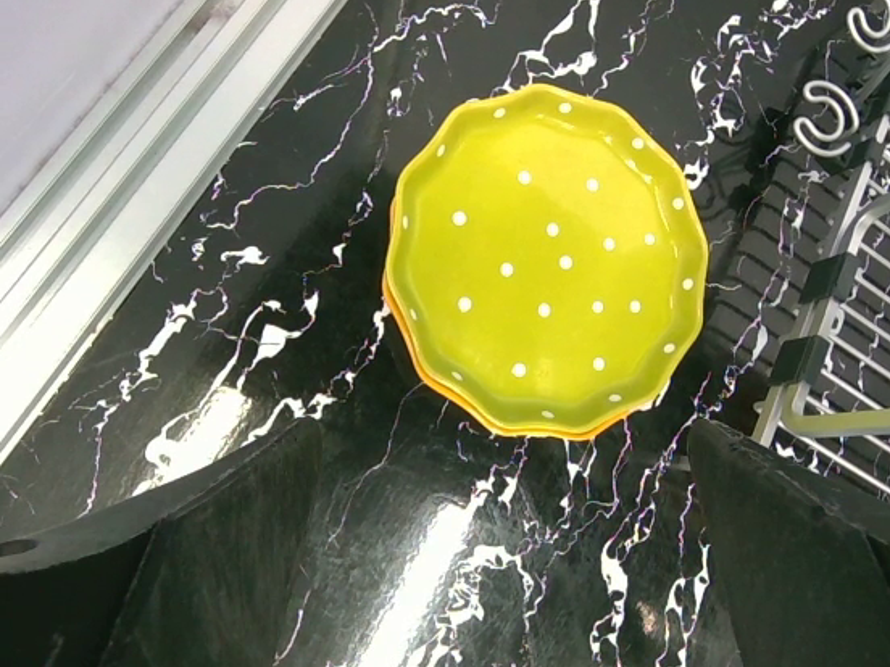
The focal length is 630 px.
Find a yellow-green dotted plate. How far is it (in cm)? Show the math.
Position in the image: (545, 274)
Edge pixels: (531, 434), (561, 91)
Apparent size = sqrt((561 - 531)^2 + (434 - 91)^2) = 344 px
Actual size: about 19.5 cm
Depth = focal length * actual size / apparent size = 630 * 19.5 / 344 = 35.7 cm
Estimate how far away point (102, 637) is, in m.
0.068
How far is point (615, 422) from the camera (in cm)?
37.1
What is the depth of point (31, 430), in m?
0.303
